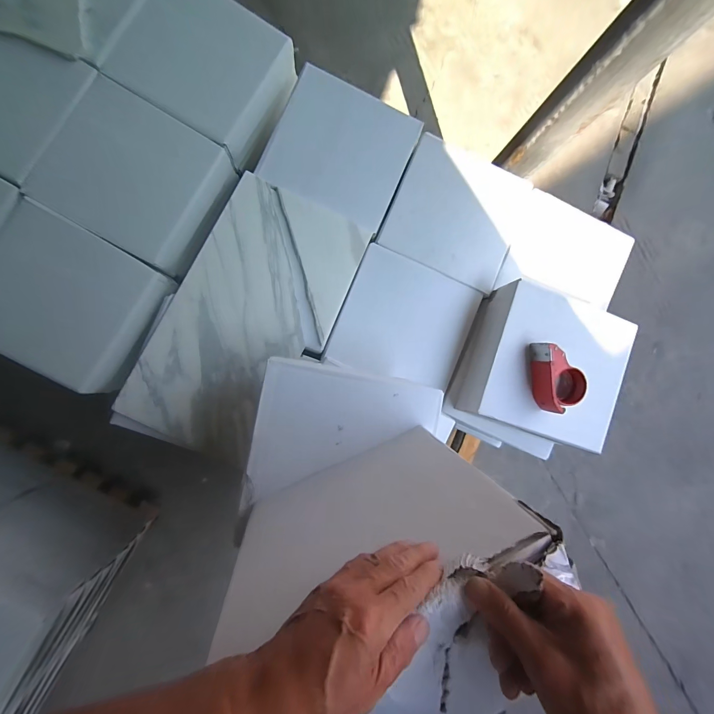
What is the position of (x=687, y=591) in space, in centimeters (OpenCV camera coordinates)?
(154.0, 109.7, 151.2)

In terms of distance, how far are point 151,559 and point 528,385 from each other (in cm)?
140.6

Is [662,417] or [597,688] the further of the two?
[662,417]

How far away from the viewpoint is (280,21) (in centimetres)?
133.3

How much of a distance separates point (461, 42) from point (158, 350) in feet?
5.76

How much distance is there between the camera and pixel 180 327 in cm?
70.8

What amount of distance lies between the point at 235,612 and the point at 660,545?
1.92 metres

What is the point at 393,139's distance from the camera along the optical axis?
79.5 cm

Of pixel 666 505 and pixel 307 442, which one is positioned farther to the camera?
pixel 666 505

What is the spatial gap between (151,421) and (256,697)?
24.83 inches

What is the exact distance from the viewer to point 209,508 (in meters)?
1.21

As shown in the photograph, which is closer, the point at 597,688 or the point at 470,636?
the point at 597,688

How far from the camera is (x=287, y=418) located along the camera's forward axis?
54.0cm

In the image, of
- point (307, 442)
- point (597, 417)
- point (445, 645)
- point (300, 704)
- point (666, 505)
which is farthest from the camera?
point (666, 505)

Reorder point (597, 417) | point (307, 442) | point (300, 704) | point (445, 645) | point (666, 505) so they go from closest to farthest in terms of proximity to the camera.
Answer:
point (300, 704) < point (445, 645) < point (307, 442) < point (597, 417) < point (666, 505)

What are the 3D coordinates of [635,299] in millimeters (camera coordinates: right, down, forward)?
(1294, -266, 1503)

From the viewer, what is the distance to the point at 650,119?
5.567 feet

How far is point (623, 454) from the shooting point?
4.865 feet

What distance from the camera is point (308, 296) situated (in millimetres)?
757

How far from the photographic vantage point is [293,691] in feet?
0.61

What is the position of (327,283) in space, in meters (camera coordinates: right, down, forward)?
(-0.070, -0.175, 0.765)

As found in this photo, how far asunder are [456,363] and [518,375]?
5.95 inches

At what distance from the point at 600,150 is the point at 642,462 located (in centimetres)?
145.9
